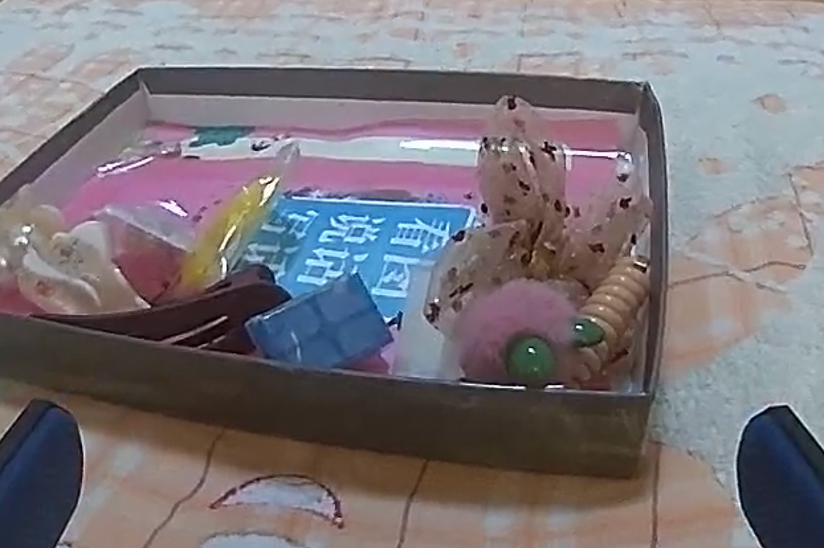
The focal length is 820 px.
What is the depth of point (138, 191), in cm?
42.1
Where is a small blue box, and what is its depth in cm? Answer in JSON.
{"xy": [325, 331], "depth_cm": 27.6}
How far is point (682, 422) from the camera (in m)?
0.255
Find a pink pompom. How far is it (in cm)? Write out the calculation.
Position in the image: (523, 307)
Endpoints: (453, 330), (571, 330)
Size in pixels = 571 - 453 = 118 px
Real size ~ 3.7 cm
Depth = focal length * real size / size in pixels = 820 * 3.7 / 118 = 25.7 cm
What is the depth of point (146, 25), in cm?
66.9
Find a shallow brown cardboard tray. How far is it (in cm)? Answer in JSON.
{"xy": [347, 408], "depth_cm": 25.0}
